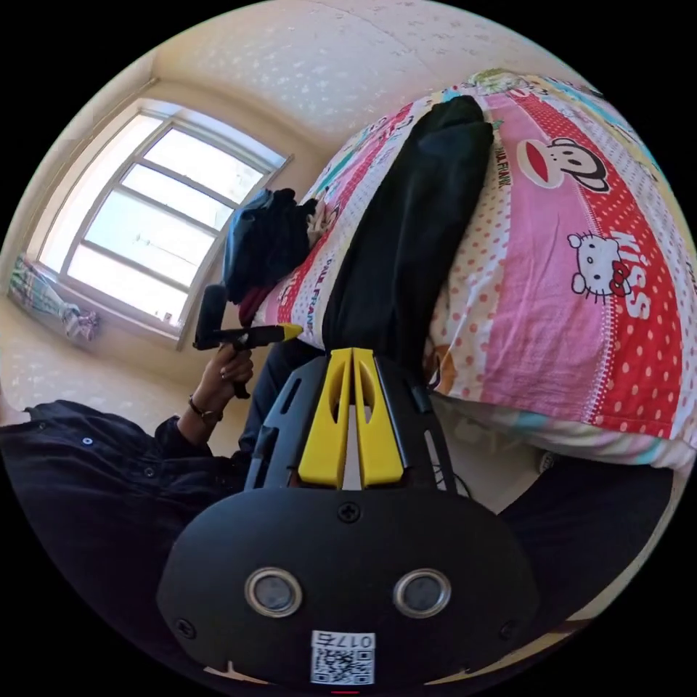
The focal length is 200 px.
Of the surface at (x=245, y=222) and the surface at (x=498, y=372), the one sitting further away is the surface at (x=245, y=222).
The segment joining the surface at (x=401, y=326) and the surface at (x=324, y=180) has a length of 1.19 m.
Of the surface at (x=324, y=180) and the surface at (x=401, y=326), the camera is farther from the surface at (x=324, y=180).
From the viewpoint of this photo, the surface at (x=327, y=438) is 0.07 m away.
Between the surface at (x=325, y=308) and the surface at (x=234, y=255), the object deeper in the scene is the surface at (x=234, y=255).
